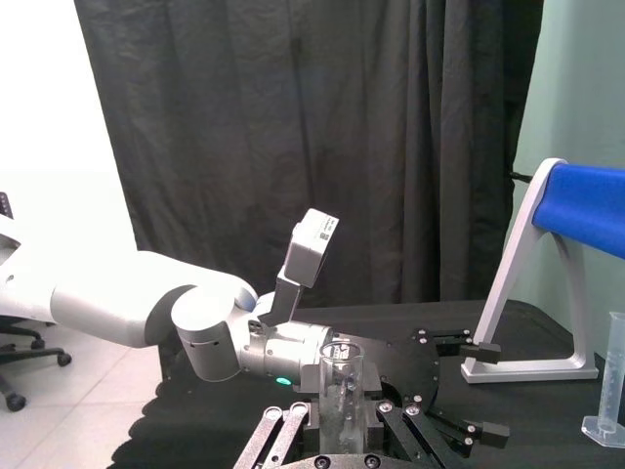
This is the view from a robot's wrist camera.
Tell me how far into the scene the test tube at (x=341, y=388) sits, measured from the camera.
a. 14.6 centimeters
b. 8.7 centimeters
a. 14.6 centimeters
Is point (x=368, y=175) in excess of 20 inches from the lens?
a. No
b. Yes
b. Yes
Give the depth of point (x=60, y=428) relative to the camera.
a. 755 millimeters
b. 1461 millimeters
b. 1461 millimeters
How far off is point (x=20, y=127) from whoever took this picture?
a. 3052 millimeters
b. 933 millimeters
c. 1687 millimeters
c. 1687 millimeters
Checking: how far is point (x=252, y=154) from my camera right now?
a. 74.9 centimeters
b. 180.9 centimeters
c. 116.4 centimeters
c. 116.4 centimeters
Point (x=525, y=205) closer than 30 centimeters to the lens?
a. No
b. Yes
a. No
